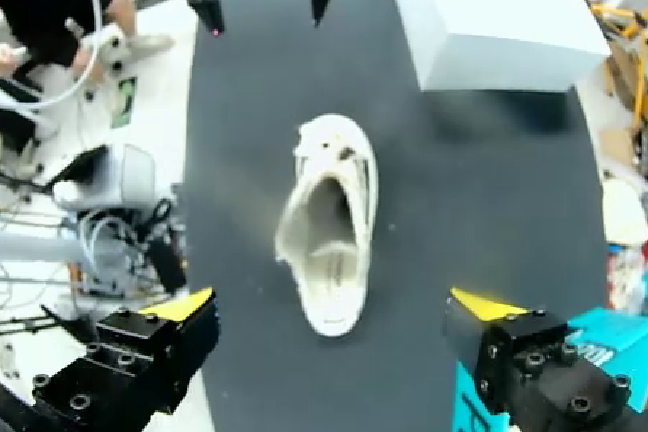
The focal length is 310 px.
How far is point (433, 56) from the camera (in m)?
0.350
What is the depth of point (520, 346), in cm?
6.1
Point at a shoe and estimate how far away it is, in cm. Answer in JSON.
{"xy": [323, 240], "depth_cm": 34.8}
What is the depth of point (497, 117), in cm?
41.6
